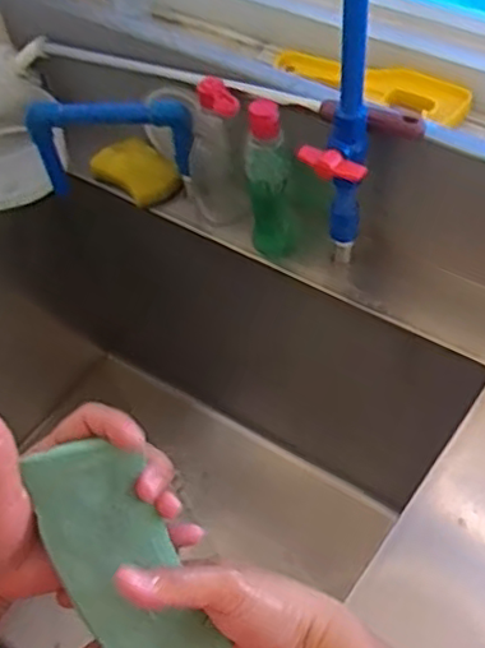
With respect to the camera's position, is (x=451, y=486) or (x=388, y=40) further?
(x=388, y=40)

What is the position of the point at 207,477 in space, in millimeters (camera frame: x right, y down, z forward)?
(-51, 226, 1064)

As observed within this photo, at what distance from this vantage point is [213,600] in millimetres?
368

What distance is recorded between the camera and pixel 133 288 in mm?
1168

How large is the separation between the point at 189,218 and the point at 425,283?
27.9cm

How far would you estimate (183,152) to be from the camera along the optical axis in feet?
2.736

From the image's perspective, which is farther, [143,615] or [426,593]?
[426,593]

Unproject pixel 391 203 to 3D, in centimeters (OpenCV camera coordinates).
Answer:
(15.4, -12.2, 77.9)

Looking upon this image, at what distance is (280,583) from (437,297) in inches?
19.45

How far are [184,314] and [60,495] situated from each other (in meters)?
0.846

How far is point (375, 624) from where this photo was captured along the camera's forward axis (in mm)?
550

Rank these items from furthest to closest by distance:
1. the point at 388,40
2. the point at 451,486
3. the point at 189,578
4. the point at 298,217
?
the point at 298,217
the point at 388,40
the point at 451,486
the point at 189,578

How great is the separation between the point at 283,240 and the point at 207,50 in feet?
0.709

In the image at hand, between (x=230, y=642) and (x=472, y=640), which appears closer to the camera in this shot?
(x=230, y=642)

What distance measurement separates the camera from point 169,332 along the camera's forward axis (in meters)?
1.231

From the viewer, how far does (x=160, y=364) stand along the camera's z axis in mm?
1263

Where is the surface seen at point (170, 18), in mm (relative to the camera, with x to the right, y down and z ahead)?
(-83, -350, 911)

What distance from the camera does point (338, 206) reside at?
2.427ft

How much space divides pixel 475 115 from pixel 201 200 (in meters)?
0.303

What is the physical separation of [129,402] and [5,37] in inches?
22.49

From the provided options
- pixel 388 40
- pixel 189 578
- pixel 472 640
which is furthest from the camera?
pixel 388 40

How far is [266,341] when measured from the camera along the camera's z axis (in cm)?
123.6

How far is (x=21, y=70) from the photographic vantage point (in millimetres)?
945
